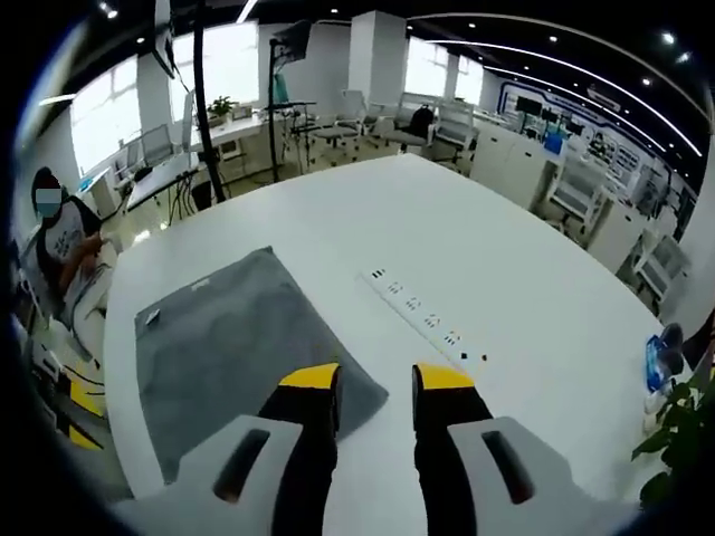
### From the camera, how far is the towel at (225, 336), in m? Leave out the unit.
0.299

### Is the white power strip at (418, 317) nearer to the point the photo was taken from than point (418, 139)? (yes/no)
Yes

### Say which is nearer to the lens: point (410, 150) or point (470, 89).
point (410, 150)

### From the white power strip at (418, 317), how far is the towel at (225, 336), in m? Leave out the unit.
0.302

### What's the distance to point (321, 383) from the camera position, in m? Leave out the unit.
0.086

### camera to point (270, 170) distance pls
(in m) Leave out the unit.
2.653

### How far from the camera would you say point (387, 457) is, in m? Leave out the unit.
0.200

